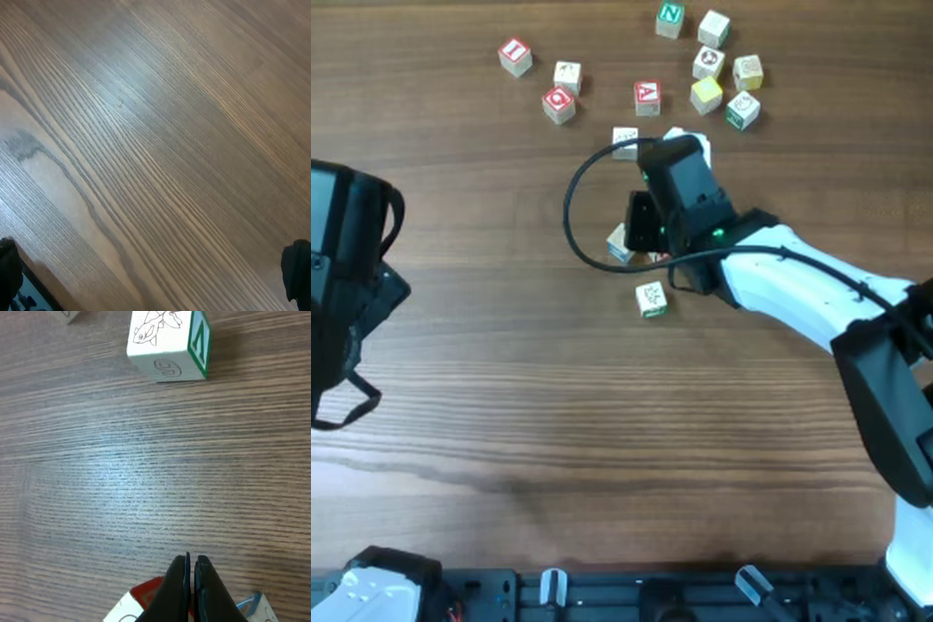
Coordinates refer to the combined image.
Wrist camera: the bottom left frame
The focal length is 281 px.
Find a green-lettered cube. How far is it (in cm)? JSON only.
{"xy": [169, 346], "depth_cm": 12.1}
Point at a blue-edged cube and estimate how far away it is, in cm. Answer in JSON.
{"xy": [259, 608], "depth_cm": 10.5}
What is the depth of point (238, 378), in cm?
14.1
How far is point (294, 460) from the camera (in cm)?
12.6
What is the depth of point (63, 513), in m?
0.163
